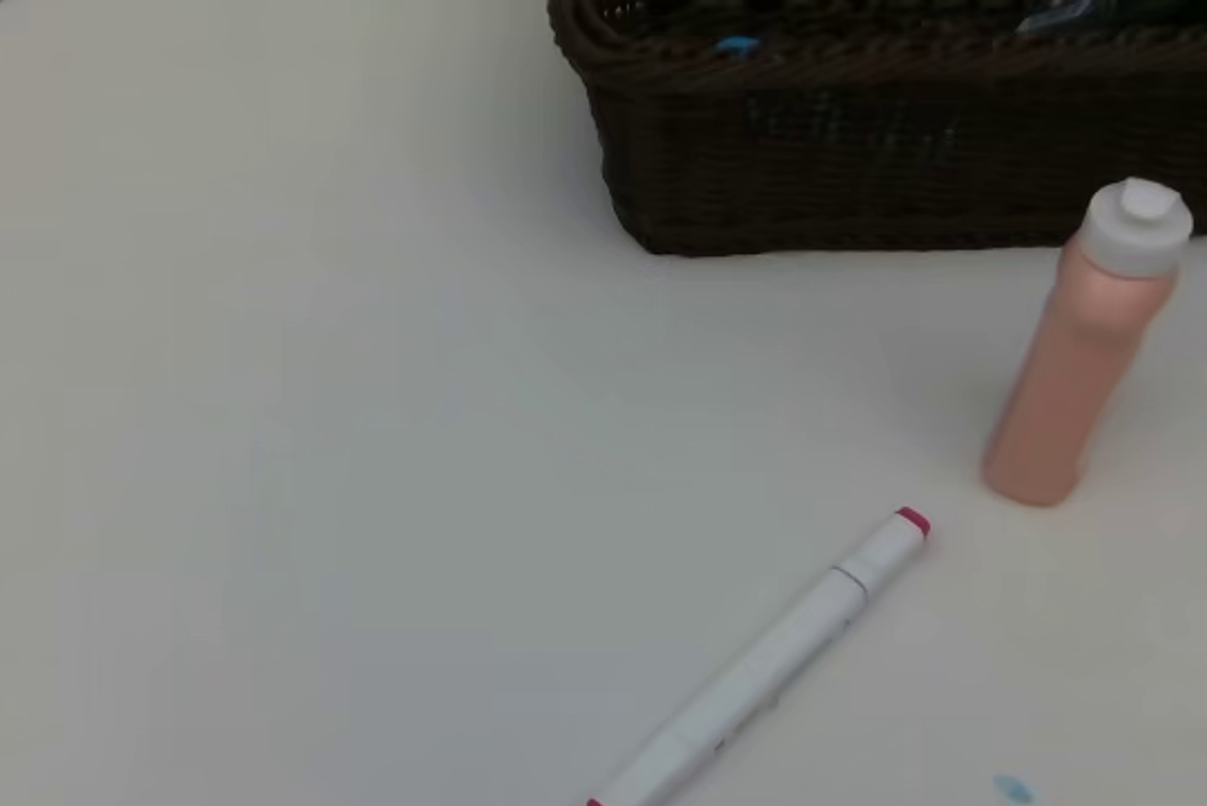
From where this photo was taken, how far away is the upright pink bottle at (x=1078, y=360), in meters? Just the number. 0.420
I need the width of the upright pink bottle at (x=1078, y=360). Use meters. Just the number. 0.030
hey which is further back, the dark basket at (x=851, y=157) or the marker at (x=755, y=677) dark basket
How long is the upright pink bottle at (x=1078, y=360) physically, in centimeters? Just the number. 11.3
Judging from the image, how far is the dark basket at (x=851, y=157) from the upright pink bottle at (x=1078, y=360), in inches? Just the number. 4.6
